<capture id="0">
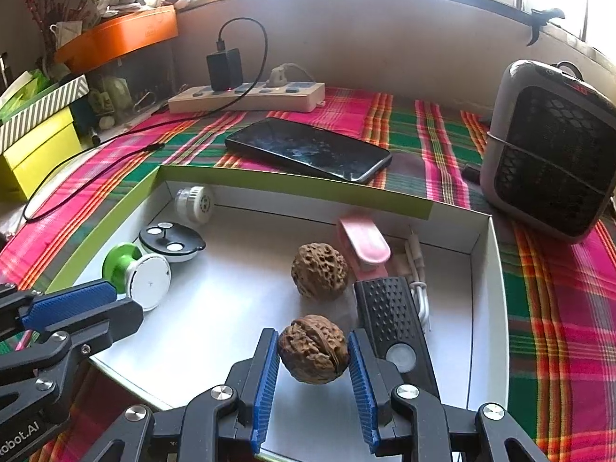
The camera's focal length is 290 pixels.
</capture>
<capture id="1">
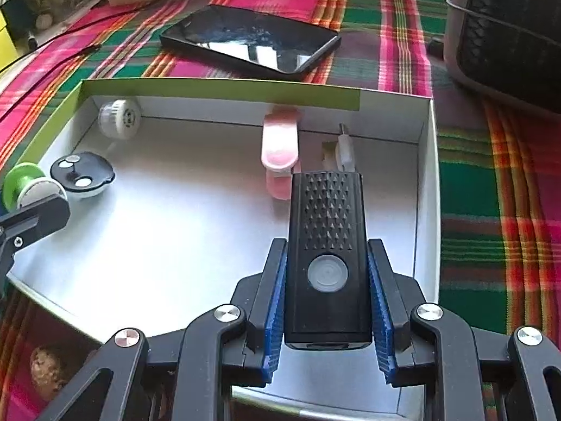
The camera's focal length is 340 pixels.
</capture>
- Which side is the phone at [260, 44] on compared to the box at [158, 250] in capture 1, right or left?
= right
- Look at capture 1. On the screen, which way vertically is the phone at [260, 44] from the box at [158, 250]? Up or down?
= up
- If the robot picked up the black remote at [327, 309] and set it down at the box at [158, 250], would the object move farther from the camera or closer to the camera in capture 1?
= farther
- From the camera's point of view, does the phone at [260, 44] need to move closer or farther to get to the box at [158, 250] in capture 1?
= closer
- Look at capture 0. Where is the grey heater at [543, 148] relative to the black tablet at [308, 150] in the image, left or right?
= right
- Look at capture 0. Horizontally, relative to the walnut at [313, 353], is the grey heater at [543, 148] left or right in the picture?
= right
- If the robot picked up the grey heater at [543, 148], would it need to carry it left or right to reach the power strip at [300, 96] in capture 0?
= left
